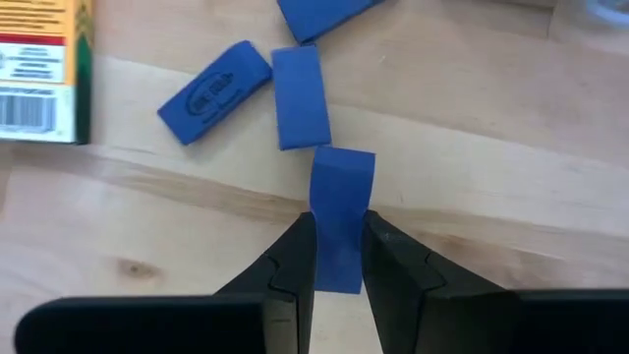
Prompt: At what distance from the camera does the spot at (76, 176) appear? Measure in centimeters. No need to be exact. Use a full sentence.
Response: The spot at (76, 176) is at a depth of 15 cm.

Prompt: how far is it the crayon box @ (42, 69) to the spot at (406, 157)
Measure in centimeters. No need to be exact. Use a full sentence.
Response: The real-world distance between the crayon box @ (42, 69) and the spot at (406, 157) is approximately 16 cm.

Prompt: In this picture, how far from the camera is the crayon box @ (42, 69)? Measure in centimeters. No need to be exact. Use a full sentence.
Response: The distance from the camera to the crayon box @ (42, 69) is 14 cm.

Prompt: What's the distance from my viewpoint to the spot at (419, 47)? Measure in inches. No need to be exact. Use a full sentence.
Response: The estimated depth of the spot at (419, 47) from the camera is 5 in.

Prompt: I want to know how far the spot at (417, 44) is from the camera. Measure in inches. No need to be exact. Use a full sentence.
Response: The camera is separated from the spot at (417, 44) by 5 in.

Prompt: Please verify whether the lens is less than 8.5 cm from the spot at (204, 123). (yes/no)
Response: no

